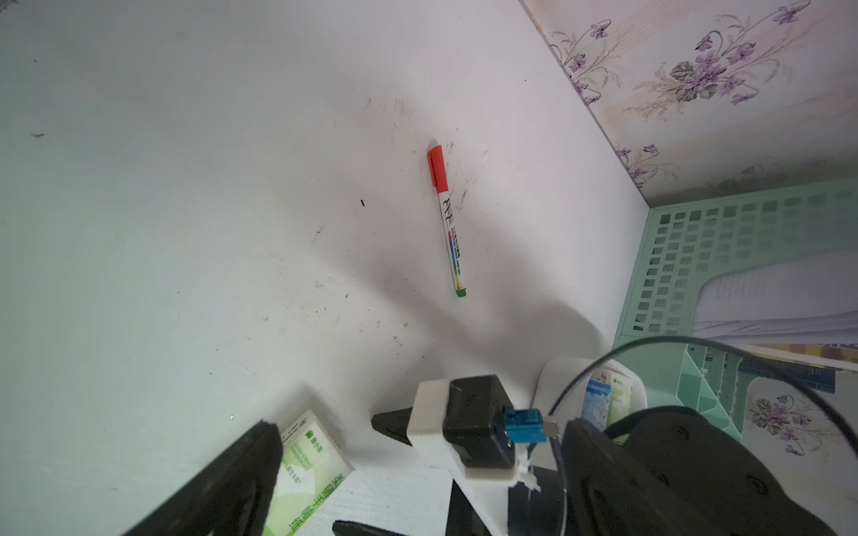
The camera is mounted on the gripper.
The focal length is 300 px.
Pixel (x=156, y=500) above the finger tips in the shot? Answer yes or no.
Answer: No.
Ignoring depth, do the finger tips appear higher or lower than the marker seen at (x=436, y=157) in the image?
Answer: The finger tips are lower in the image.
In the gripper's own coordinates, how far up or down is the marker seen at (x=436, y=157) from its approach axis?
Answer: It's 4.3cm up in the gripper's frame.
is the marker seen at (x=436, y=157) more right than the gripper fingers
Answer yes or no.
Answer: yes
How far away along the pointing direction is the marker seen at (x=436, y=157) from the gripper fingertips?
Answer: 24.3cm or so.
